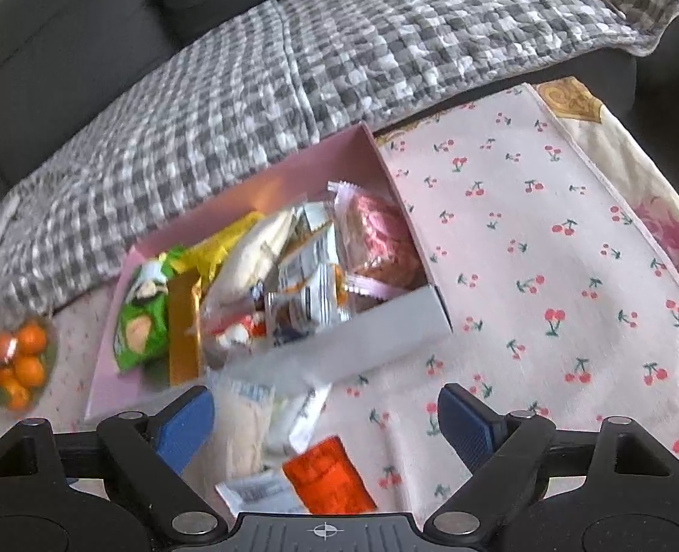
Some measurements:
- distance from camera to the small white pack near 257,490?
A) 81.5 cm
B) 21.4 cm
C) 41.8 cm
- B
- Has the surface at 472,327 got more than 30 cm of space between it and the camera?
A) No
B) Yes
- A
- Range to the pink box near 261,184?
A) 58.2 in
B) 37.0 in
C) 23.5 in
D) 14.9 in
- D
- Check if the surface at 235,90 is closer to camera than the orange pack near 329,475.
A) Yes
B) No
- B
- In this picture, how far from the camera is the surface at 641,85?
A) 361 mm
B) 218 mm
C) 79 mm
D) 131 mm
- A
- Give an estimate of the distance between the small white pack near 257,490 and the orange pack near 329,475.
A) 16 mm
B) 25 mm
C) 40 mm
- C
